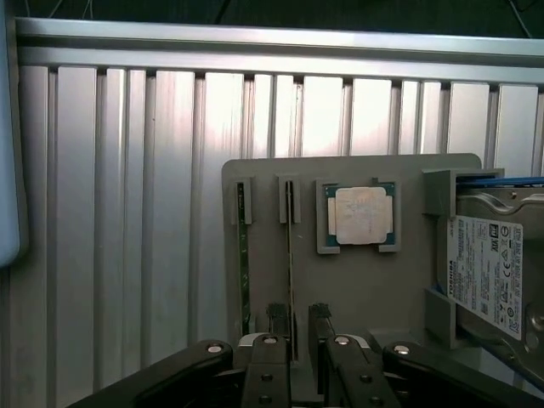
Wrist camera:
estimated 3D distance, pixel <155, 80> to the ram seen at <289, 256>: 18.1 cm.
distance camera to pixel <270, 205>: 26.5 cm.
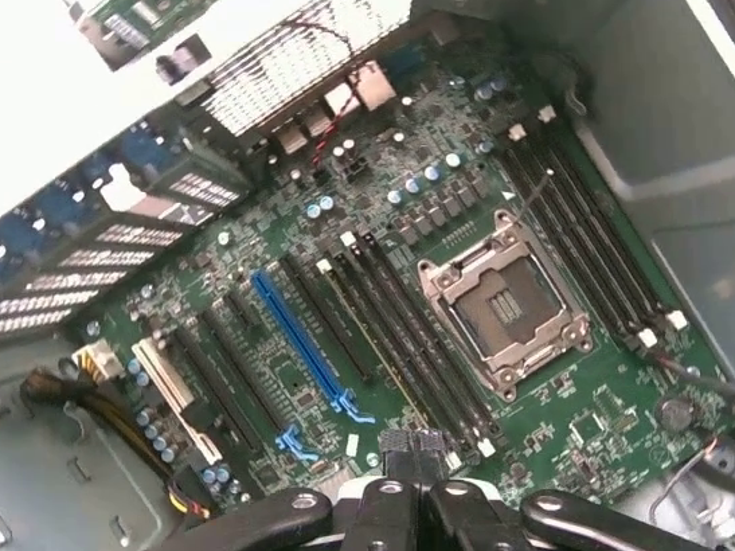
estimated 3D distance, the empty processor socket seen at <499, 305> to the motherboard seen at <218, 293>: 17.3 cm.
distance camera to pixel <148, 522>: 29.8 cm.
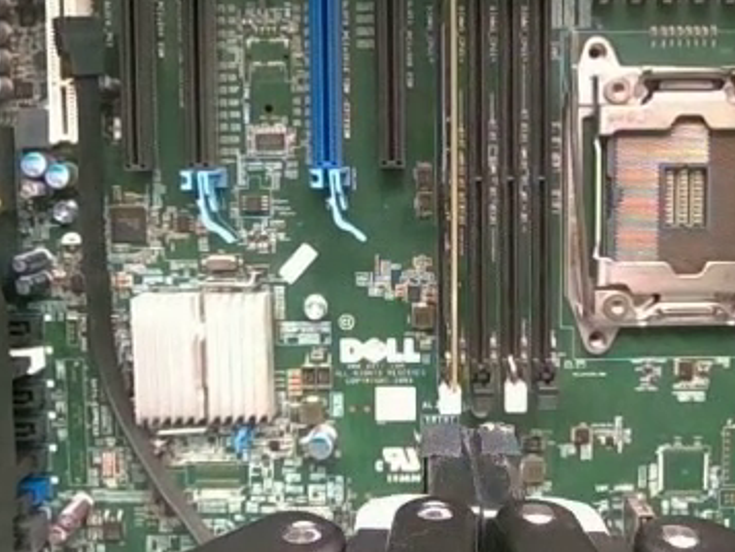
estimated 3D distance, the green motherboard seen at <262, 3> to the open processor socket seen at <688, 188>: 15.2 cm.
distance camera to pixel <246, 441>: 27.9 cm.
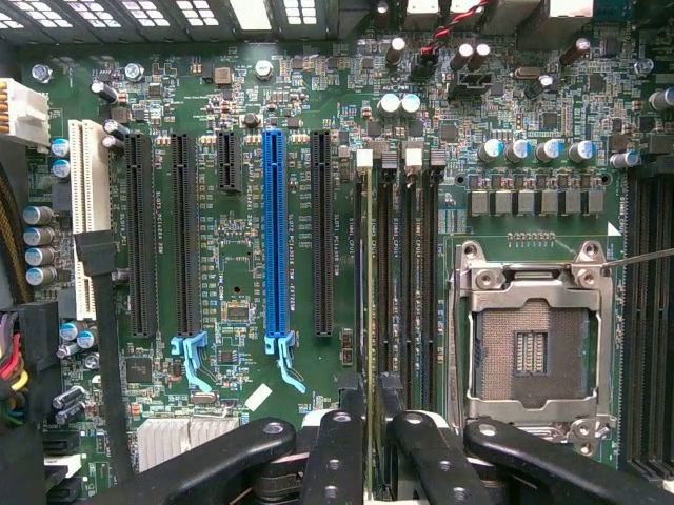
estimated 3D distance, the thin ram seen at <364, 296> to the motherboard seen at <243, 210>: 6.8 cm.
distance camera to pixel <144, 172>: 18.3 cm.
